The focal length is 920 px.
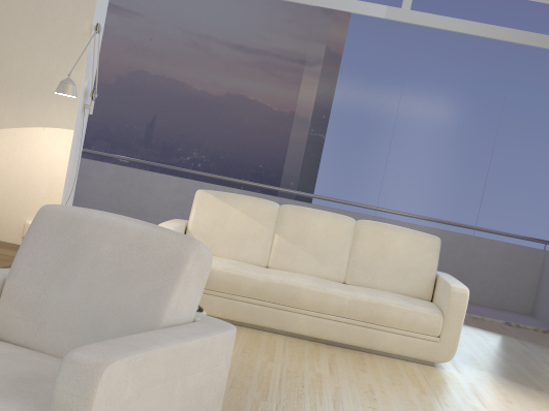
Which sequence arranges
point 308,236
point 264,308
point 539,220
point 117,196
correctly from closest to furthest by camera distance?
1. point 264,308
2. point 308,236
3. point 539,220
4. point 117,196

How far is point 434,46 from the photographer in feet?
30.3

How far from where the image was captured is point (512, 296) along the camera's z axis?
366 inches

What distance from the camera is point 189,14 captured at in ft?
47.7

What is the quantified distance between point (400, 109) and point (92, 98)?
3.52 meters

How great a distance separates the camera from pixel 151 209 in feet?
34.4

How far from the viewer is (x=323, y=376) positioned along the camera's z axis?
5.20 m

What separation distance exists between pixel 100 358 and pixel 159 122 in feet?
40.9

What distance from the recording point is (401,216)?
930 centimetres

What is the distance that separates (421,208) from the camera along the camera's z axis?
9299 mm

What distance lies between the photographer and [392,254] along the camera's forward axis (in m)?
6.75

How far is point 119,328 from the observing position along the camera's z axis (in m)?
2.81

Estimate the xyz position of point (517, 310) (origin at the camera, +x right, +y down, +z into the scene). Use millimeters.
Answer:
(2432, 1057, 9301)

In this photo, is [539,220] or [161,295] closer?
[161,295]

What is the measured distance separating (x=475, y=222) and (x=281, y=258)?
3216 mm

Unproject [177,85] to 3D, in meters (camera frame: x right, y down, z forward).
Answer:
(-1.54, -1.91, 14.60)

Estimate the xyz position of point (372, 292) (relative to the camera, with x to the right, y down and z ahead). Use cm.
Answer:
(68, 61, 640)

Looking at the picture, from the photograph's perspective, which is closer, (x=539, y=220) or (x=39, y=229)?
(x=39, y=229)

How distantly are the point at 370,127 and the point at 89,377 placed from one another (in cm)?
731

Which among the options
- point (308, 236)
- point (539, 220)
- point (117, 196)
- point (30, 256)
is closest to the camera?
point (30, 256)

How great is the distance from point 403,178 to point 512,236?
123 cm

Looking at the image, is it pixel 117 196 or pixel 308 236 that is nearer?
pixel 308 236

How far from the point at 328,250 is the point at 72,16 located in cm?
254
